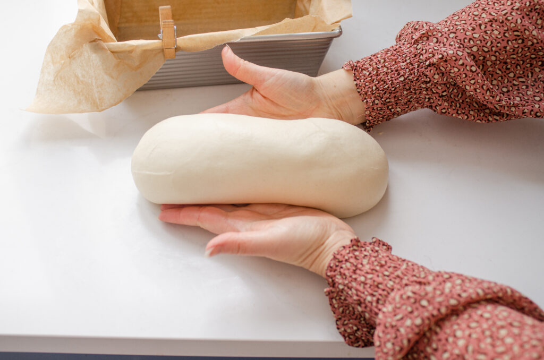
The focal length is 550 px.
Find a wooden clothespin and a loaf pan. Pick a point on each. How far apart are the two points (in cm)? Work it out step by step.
Wooden clothespin: pixel (167, 31), depth ≈ 57.7 cm
Loaf pan: pixel (251, 51), depth ≈ 61.4 cm
Offset across the image ≈ 8.8 cm
Depth offset = 61.4 - 57.7 = 3.7 cm
Straight-line distance = sqrt(offset across the image^2 + depth offset^2) = sqrt(8.8^2 + 3.7^2) = 9.5 cm
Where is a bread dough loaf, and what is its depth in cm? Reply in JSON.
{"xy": [261, 163], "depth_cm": 52.4}
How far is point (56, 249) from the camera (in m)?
0.55
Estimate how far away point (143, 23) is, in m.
0.76
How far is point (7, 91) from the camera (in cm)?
67.0
